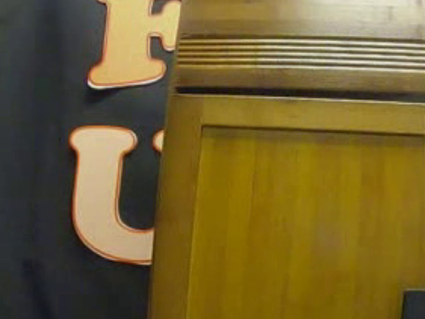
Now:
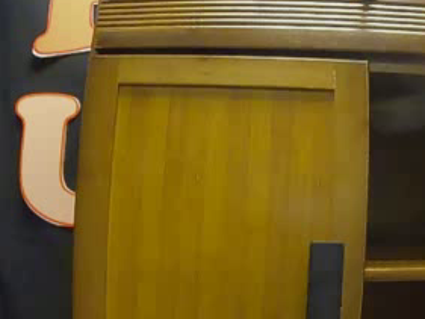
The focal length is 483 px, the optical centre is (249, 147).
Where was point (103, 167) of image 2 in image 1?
[185, 210]
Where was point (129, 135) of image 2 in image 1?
[213, 179]
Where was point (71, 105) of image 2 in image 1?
[128, 138]
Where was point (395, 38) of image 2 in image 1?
out of view
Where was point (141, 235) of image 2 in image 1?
[224, 281]
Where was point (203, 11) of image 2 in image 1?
[288, 50]
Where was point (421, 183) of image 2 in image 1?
out of view
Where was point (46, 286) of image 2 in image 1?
out of view
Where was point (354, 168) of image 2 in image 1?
out of view
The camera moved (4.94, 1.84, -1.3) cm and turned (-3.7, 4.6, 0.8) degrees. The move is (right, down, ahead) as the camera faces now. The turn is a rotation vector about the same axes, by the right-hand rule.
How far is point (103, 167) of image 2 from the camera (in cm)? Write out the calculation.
In image 1: (185, 210)
Lens distortion: too large to triangulate
Estimated depth ≈ 47.2 cm
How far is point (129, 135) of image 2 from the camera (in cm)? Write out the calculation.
In image 1: (213, 179)
Lens distortion: too large to triangulate
Estimated depth ≈ 47.6 cm
